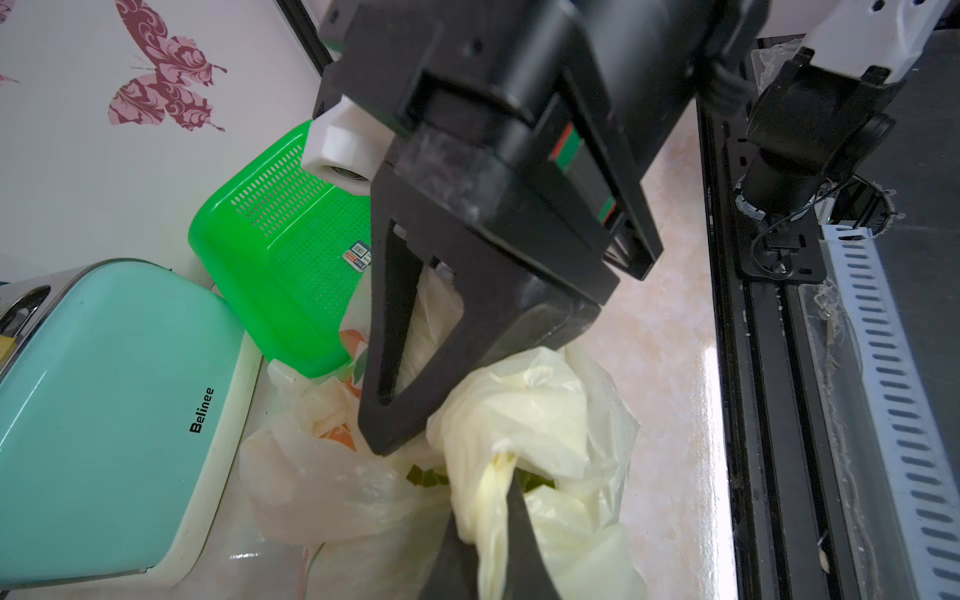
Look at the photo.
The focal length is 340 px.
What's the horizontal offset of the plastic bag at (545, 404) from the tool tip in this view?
1.5 centimetres to the right
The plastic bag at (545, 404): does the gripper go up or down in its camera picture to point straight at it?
Up
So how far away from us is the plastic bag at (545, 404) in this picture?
8.3 centimetres
